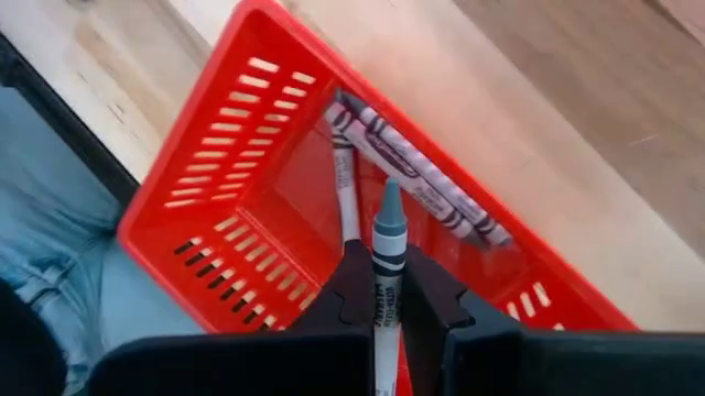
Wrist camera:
The spot at pixel (x=166, y=21) lies at roughly 7.0 inches from the camera.
Of the two, the grey crayon at pixel (x=386, y=259) and the spot at pixel (x=511, y=87), the one nearest the camera is the grey crayon at pixel (x=386, y=259).
The image puts the red tray at pixel (x=210, y=182) at a depth of 6.1 inches.
The camera sees the spot at pixel (x=470, y=255) at a depth of 6.2 inches.
The camera's distance to the spot at pixel (x=587, y=151) comes out to 5.4 inches.
The spot at pixel (x=646, y=85) lies at roughly 4.9 inches from the camera.
From the look of it, the spot at pixel (x=511, y=90) is 5.5 inches from the camera.
In camera coordinates, the spot at pixel (x=672, y=301) has a depth of 5.5 inches.
